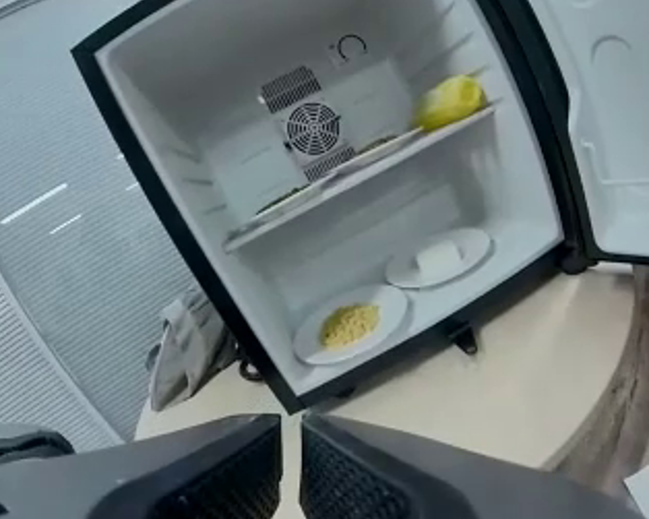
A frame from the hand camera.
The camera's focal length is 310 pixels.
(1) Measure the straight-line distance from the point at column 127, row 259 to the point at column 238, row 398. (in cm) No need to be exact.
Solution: 89 cm
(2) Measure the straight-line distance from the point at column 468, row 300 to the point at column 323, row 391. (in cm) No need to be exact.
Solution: 19 cm
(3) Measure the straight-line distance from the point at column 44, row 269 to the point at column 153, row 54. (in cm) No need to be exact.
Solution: 112 cm
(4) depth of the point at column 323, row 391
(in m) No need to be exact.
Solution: 0.33 m
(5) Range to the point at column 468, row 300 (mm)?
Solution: 341 mm
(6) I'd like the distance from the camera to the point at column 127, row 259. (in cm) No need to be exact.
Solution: 106 cm
